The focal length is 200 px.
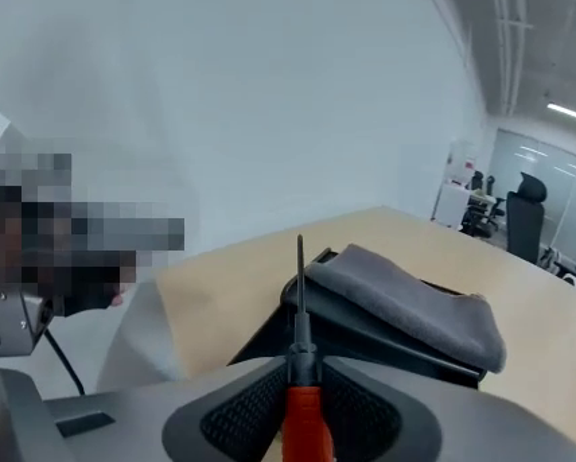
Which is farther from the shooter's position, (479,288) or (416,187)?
(416,187)

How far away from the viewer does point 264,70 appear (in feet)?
1.46

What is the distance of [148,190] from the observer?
1.281ft

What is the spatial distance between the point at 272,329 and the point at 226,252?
31.6 centimetres

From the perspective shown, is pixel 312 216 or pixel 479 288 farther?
pixel 312 216

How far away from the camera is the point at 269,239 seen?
0.57 metres

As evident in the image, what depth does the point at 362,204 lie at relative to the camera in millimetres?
888

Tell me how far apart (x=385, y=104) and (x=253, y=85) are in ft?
2.06

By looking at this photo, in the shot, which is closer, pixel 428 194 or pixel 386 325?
pixel 386 325

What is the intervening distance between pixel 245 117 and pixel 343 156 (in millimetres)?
393

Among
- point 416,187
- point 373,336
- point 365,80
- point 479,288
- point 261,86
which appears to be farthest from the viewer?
point 416,187

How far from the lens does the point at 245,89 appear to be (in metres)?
0.44

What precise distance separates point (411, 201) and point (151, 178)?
1.43m

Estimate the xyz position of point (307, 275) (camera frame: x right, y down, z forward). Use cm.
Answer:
(2.5, 5.8, 25.8)

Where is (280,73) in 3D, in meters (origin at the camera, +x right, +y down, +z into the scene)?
(-0.028, -0.412, 0.470)

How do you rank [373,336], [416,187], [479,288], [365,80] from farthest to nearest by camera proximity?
[416,187], [365,80], [479,288], [373,336]

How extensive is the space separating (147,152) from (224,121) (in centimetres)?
17.8

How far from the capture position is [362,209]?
0.90 metres

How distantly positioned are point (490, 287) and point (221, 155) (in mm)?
721

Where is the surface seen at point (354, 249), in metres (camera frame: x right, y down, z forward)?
(0.108, 0.030, 0.316)

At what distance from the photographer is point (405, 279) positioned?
0.816ft

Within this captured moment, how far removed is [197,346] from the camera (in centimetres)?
24.1

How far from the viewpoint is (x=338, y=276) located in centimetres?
24.3
